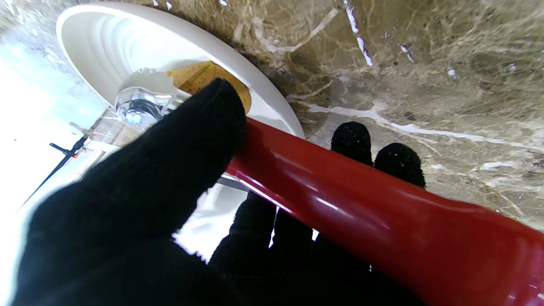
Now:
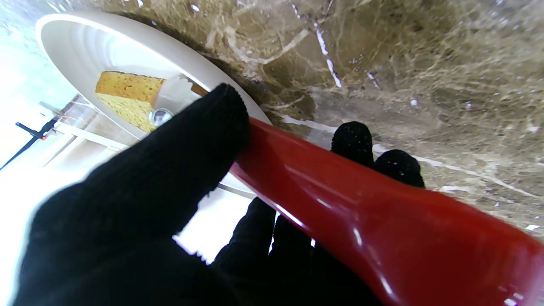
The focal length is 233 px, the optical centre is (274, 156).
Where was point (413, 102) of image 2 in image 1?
[450, 72]
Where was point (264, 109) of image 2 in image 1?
[289, 101]
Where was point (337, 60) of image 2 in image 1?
[368, 37]
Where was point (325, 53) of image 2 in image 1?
[356, 31]
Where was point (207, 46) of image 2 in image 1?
[234, 41]
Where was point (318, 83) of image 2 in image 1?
[347, 65]
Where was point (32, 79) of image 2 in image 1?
[64, 98]
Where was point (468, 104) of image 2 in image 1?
[512, 67]
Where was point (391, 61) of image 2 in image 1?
[426, 30]
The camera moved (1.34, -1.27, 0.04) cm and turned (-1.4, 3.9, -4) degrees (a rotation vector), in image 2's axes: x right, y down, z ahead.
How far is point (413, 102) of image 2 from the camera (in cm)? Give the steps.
Match in image 1: (450, 72)
Lens distortion: small
Without the rotation = (450, 72) rotated by (1.4, -3.9, 4) degrees = (433, 81)
Parallax in y = 81 - 102 = -21 px
Pixels from centre = 81 - 156 = -75 px
Depth = (focal length · move down - pixels from centre · move ahead) / parallax = (233 · (-1.27) - (-75) · 0.04) / (-21) = (-295.91 - (-3)) / (-21) = -292.91 / (-21) = 13.9 cm
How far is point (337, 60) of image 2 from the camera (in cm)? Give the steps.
Match in image 1: (368, 37)
Lens distortion: small
Without the rotation = (368, 37) rotated by (1.4, -3.9, 4) degrees = (359, 39)
Parallax in x = 359 - 337 = 22 px
Pixels from centre = 359 - 274 = 85 px
Depth = (focal length · move right - pixels from centre · move ahead) / parallax = (233 · 1.34 - 85 · 0.04) / 22 = (312.22 - 3.4) / 22 = 308.82 / 22 = 14.0 cm
